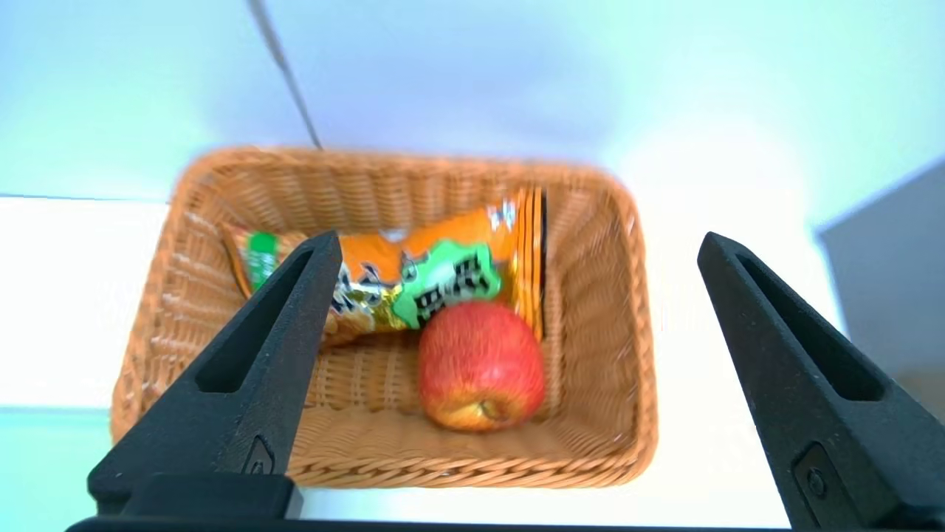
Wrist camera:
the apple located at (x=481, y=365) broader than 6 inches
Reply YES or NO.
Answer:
NO.
